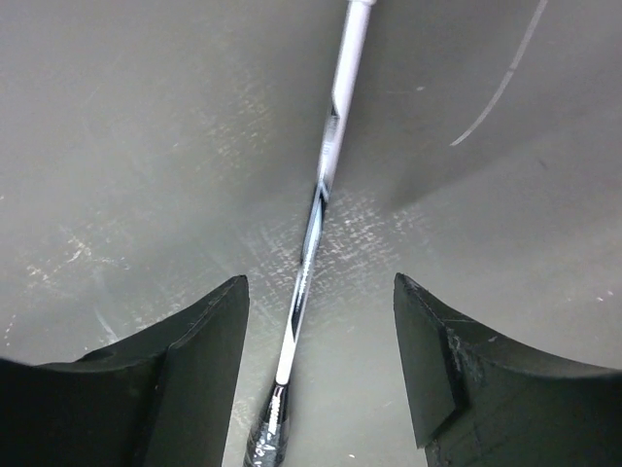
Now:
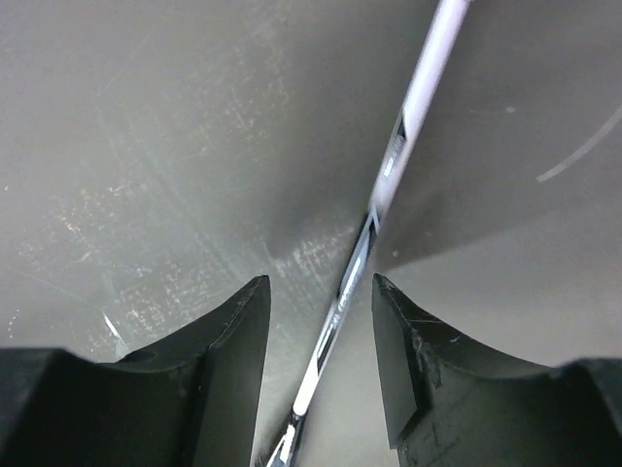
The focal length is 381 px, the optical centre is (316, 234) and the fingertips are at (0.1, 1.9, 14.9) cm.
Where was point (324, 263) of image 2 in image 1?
[288, 237]
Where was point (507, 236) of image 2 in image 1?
[437, 195]
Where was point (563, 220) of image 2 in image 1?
[479, 177]
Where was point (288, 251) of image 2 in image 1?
[256, 230]
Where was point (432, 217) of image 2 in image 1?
[373, 184]
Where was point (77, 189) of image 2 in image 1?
[66, 192]
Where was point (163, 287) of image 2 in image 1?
[149, 277]
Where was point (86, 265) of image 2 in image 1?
[77, 263]
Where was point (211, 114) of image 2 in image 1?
[179, 114]
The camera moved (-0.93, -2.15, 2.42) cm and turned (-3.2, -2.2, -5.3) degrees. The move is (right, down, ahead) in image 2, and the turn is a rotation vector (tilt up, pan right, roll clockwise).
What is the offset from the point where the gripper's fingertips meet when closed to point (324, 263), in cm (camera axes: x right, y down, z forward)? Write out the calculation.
Match in image 1: (288, 237)
Lens distortion: small
With the camera's turn undone = (288, 237) rotated by (3.2, 2.2, 5.3) degrees = (303, 214)
Shift in y = 214 − 263 = -49 px
Pixels from centre = 214 − 234 = -20 px
Depth = (focal length × move down − pixels from centre × move ahead) / shift = (381 × (-2.15) − (-20) × 2.42) / (-49) = (-819.15 − (-48.4)) / (-49) = -770.75 / (-49) = 15.7 cm
Right of the camera = (x − centre x) × depth / focal length = (324 − 316) × 15.7 / 381 = 0.3 cm
Down from the camera = (y − centre y) × depth / focal length = (263 − 234) × 15.7 / 381 = 1.2 cm
Offset = (right, down, depth) − fingertips = (0.3, 1.2, 15.7) − (0.1, 1.9, 14.9) = (0.2, -0.7, 0.8) cm
Between the fingers? maybe
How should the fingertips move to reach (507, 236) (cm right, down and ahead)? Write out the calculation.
Match in image 1: (437, 195)
Lens distortion: small
With the camera's turn undone = (437, 195) rotated by (3.2, 2.2, 5.3) degrees = (458, 185)
Shift in y = 185 − 236 = -51 px
Pixels from centre = 185 − 234 = -49 px
Depth = (focal length × move down − pixels from centre × move ahead) / shift = (381 × (-2.15) − (-49) × 2.42) / (-51) = (-819.15 − (-118.58)) / (-51) = -700.57 / (-51) = 13.7 cm
Right of the camera = (x − centre x) × depth / focal length = (507 − 316) × 13.7 / 381 = 6.9 cm
Down from the camera = (y − centre y) × depth / focal length = (236 − 234) × 13.7 / 381 = 0.1 cm
Offset = (right, down, depth) − fingertips = (6.9, 0.1, 13.7) − (0.1, 1.9, 14.9) = (6.8, -1.8, -1.2) cm
Between the fingers? no
